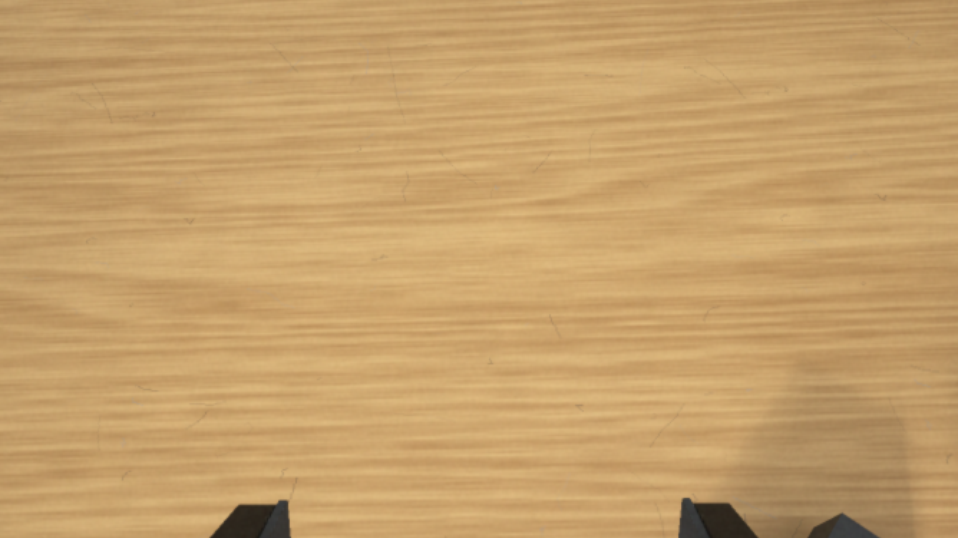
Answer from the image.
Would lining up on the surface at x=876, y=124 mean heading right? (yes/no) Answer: Yes
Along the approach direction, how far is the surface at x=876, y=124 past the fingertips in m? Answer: Around 0.21 meters
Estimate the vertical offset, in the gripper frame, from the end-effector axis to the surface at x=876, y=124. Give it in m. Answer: Up 0.05 meters
